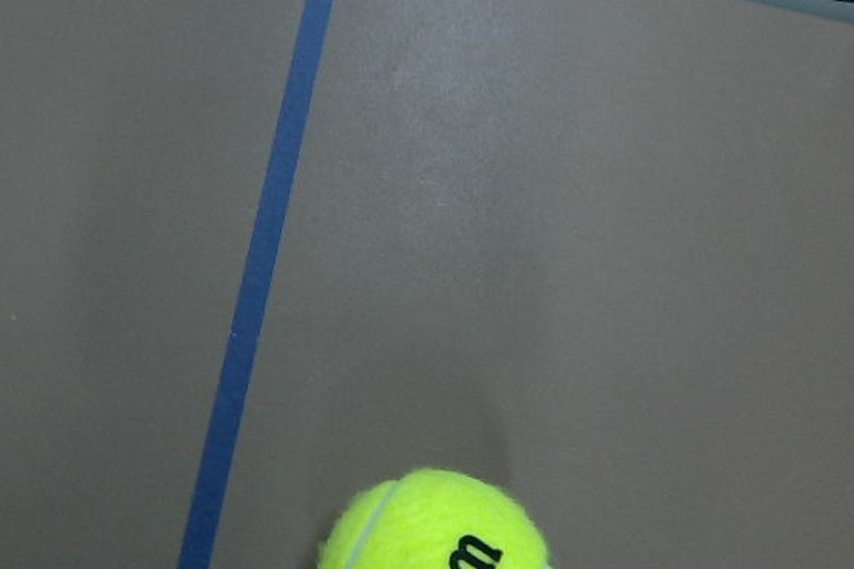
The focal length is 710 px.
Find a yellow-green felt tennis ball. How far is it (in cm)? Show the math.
Location: (430, 543)
Edges: (326, 542), (544, 542)
Apparent size = 544 - 326 = 218 px
Actual size: about 6.0 cm
Distance = focal length * actual size / apparent size = 710 * 6.0 / 218 = 19.5 cm
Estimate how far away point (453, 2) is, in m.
0.273
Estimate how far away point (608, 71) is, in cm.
27.4
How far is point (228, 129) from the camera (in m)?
0.256
